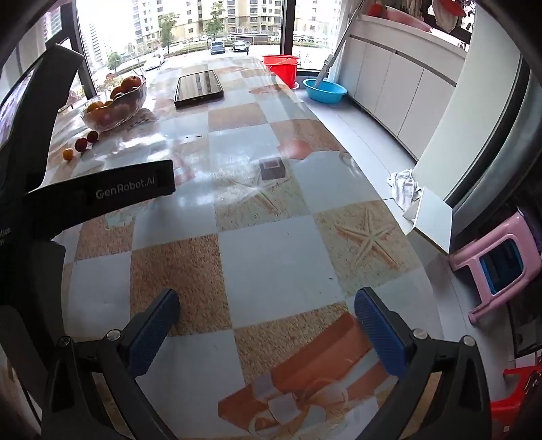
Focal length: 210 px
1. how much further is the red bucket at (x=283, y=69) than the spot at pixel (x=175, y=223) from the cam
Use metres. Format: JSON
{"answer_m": 1.049}
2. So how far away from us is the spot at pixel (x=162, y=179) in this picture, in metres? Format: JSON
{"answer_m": 0.097}
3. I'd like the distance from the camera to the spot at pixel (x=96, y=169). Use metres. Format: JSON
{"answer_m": 0.178}
